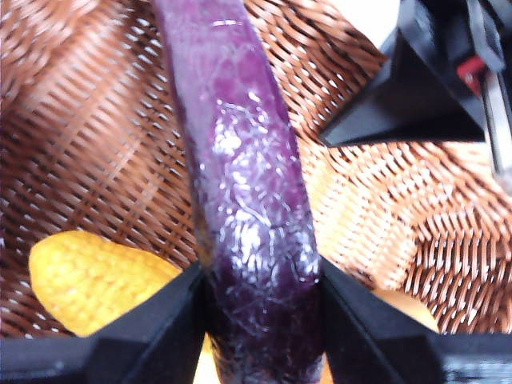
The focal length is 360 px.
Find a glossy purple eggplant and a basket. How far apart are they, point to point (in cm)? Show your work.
Glossy purple eggplant: at (247, 200), depth ≈ 8.8 cm
Basket: at (96, 121), depth ≈ 19.3 cm
Difference across the image ≈ 9.3 cm
Depth difference = 19.3 − 8.8 = 10.5 cm
Total distance = √(difference across the image² + depth difference²) = √(9.3² + 10.5²) = 14.0 cm
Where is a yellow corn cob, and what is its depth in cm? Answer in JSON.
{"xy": [88, 281], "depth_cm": 15.7}
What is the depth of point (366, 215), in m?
0.23
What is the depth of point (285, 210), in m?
0.09
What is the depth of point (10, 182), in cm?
17.6
